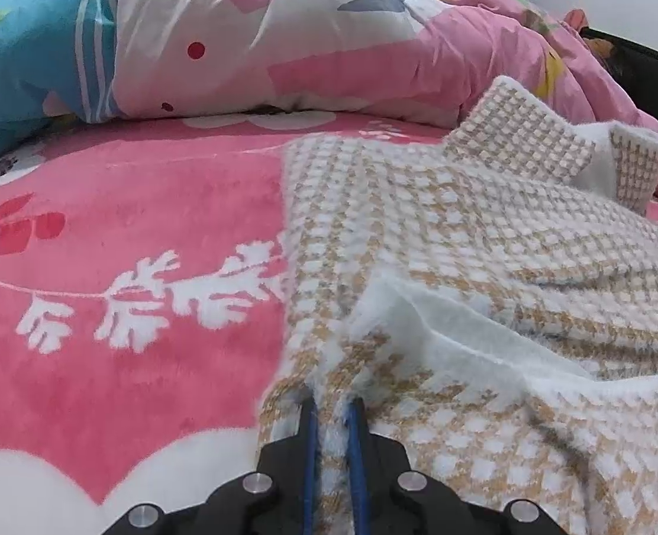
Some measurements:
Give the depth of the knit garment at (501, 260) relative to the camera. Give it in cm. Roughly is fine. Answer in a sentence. The knit garment at (501, 260) sits 16 centimeters from the camera.
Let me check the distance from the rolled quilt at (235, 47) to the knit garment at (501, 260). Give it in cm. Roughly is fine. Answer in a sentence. The distance separating the rolled quilt at (235, 47) and the knit garment at (501, 260) is roughly 35 centimeters.
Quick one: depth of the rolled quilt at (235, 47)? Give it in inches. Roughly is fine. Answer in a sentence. The estimated depth of the rolled quilt at (235, 47) from the camera is 13 inches.
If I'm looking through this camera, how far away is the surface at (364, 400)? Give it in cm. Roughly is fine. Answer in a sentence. Measured from the camera, the surface at (364, 400) is 10 centimeters away.
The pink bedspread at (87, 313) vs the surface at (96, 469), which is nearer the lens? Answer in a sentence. Weighing the pink bedspread at (87, 313) against the surface at (96, 469) for camera distance, the nearer is the surface at (96, 469).
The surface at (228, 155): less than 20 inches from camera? Yes.
